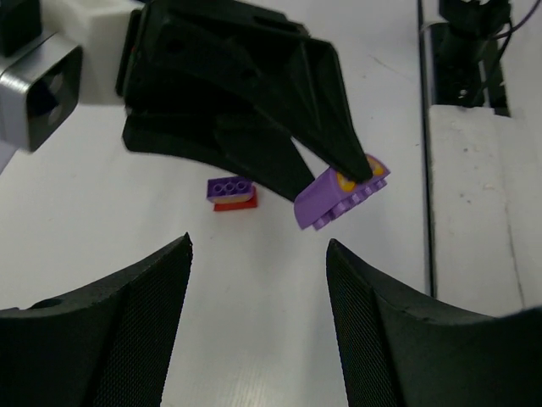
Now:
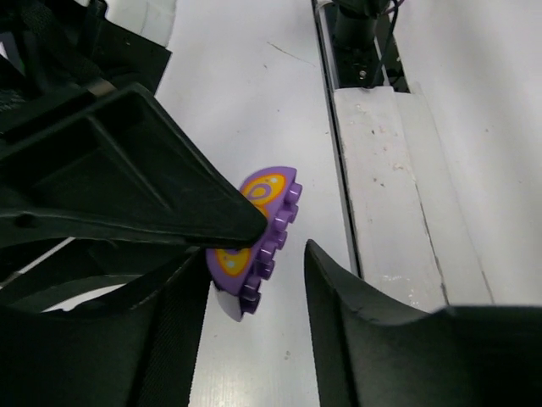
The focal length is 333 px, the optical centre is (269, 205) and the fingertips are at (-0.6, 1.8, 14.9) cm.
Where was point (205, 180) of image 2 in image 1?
[343, 128]
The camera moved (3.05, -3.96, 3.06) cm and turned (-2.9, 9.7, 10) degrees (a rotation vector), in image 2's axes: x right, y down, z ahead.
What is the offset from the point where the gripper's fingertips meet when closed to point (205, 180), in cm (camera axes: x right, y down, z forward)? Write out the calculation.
In image 1: (343, 128)
Lens distortion: small
Without the rotation = (343, 128) rotated by (2.9, -9.7, -10) degrees = (271, 105)
Disparity in y = 105 - 180 = -75 px
Pixels from centre = 105 - 205 = -100 px
Depth = (focal length * move down - pixels from centre * move ahead) / disparity = (333 * (-3.96) - (-100) * 3.06) / (-75) = (-1318.68 - (-306)) / (-75) = -1012.68 / (-75) = 13.5 cm
Right of the camera = (x - centre x) * depth / focal length = (205 - 269) * 13.5 / 333 = -2.6 cm
Down from the camera = (y - centre y) * depth / focal length = (180 - 205) * 13.5 / 333 = -1.0 cm
From the fingertips = (right, down, depth) - fingertips = (-2.6, -1.0, 13.5) - (-0.6, 1.8, 14.9) = (-2.0, -2.8, -1.4) cm
Between the fingers? no
